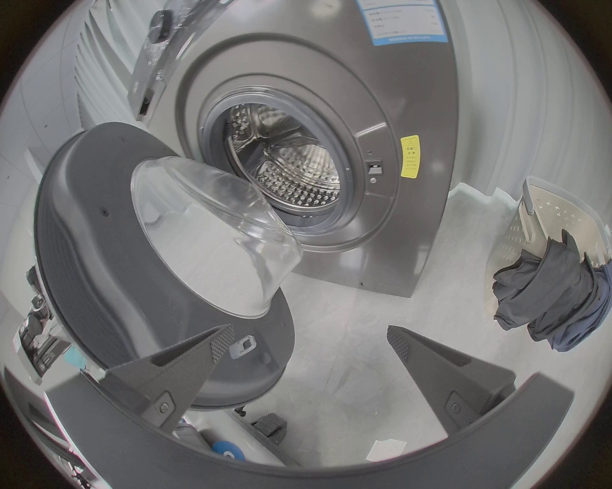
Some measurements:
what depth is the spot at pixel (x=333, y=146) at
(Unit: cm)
I'd estimate 19.0 cm.
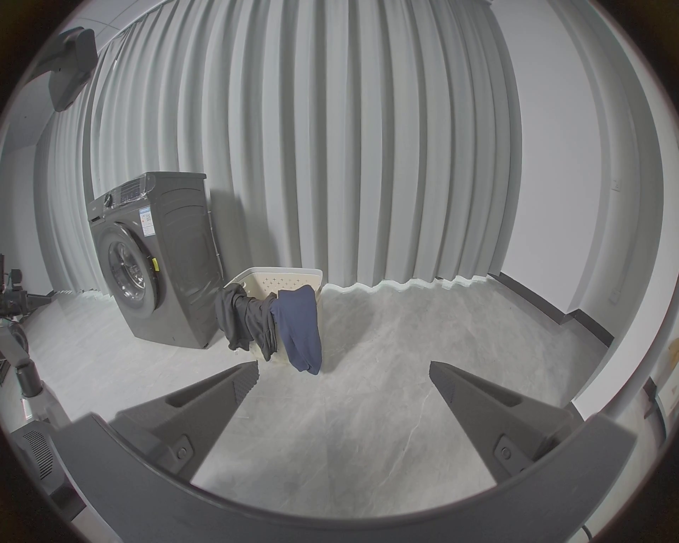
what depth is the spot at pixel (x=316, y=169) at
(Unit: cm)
I'd estimate 97.4 cm.
